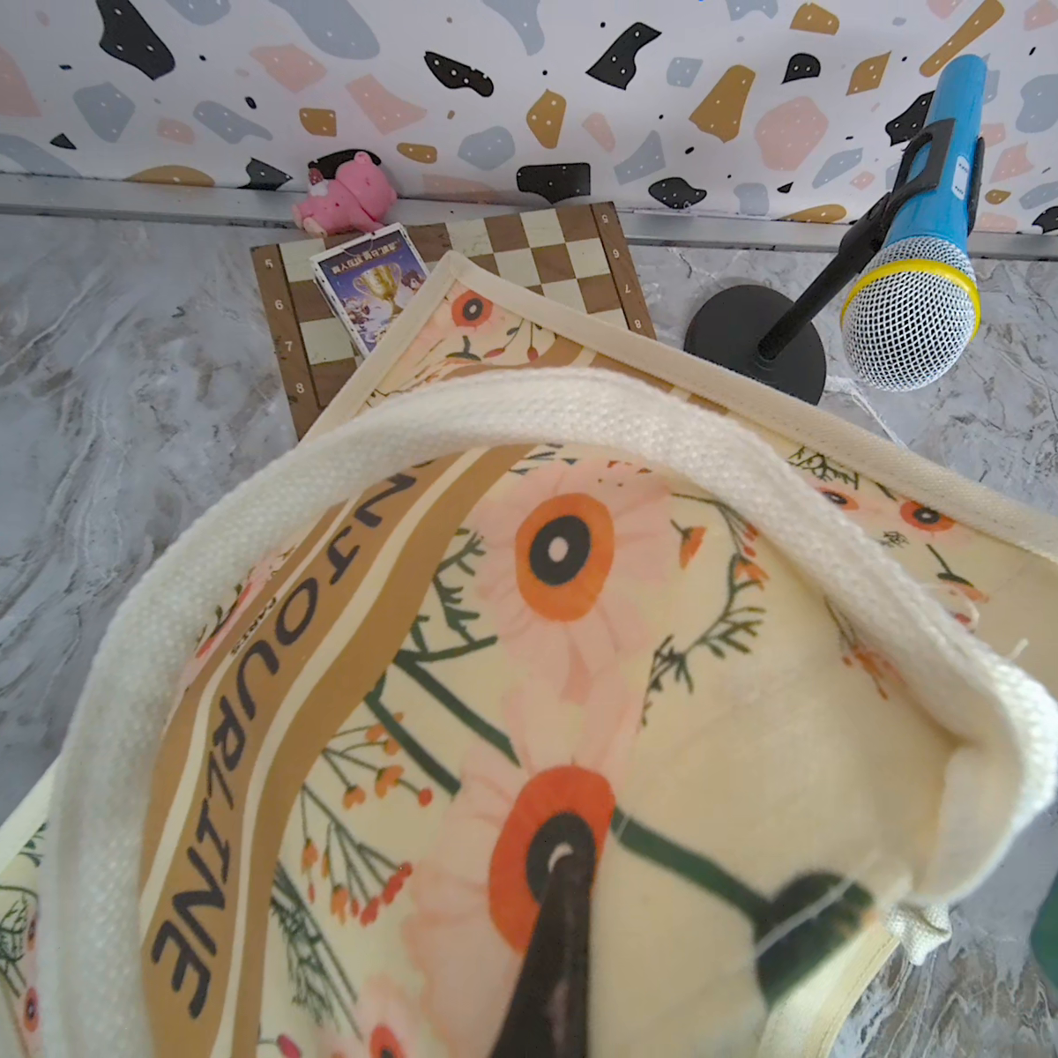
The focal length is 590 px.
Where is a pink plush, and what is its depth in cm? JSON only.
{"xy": [346, 204], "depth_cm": 38.1}
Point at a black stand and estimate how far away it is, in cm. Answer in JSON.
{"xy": [752, 332], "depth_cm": 44.5}
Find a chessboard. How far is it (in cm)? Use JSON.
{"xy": [558, 251], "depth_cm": 39.8}
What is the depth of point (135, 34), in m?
0.310
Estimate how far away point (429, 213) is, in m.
0.424
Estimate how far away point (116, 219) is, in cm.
37.2
